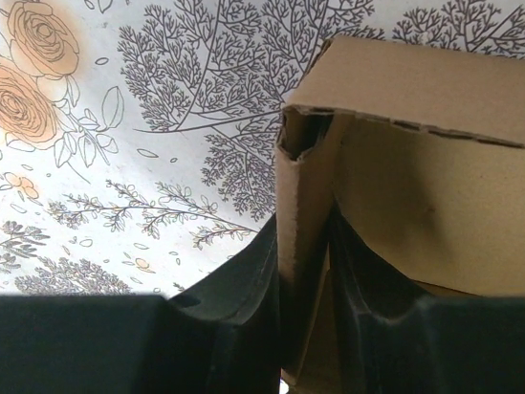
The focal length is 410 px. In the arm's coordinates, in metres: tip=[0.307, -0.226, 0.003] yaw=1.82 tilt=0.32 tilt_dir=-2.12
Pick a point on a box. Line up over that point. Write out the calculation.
Box: pixel (520, 174)
Where the gripper would land: (314, 215)
Error right in the image ≈ 0.062 m
Error up in the image ≈ 0.033 m
Image right, in the arm's axes = (cos(yaw), sin(yaw)) = (cos(1.82), sin(1.82)) = (-0.247, 0.969)
Image up, in the arm's axes = (-sin(yaw), cos(yaw)) = (-0.969, -0.247)
Move = error right * image right + error up * image up = 0.062 * (-0.247, 0.969) + 0.033 * (-0.969, -0.247) = (-0.047, 0.052) m
Goal = tip + move = (0.307, -0.226) + (-0.047, 0.052) = (0.260, -0.174) m
Length of the move = sqrt((-0.047)^2 + 0.052^2) = 0.070 m
Lined up before moving (within 0.02 m)? 0.070 >= 0.02, so no
